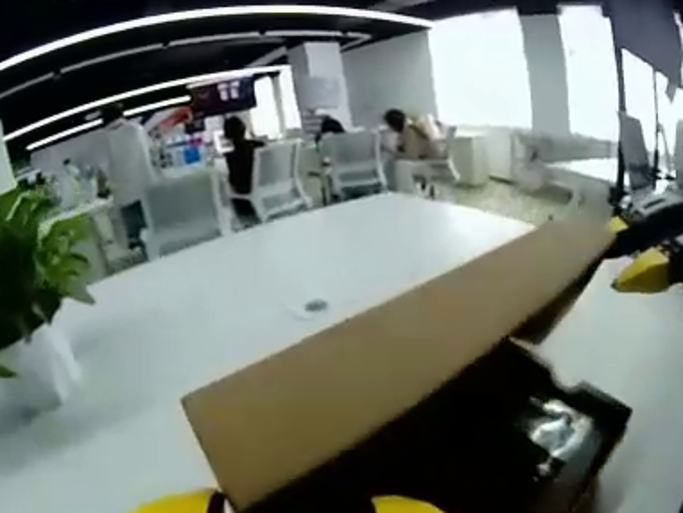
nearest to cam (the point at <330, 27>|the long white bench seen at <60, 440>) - The long white bench seen at <60, 440>
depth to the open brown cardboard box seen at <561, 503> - 19 centimeters
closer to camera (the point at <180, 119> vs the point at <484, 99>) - The point at <484, 99>
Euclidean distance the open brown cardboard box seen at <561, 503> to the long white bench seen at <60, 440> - 56 centimeters
